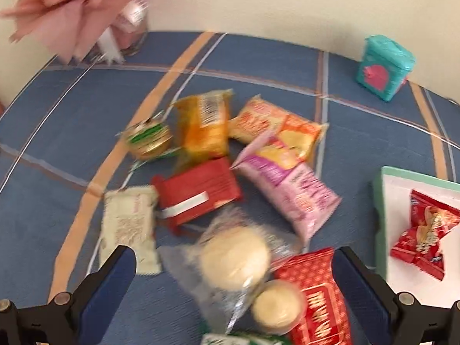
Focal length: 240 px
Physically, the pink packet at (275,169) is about 0.113 m in length.
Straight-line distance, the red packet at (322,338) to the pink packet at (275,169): 0.176 m.
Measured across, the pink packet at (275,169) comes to 0.053 m.
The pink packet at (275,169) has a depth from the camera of 0.233 m.
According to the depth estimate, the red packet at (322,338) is 0.179 m from the camera.
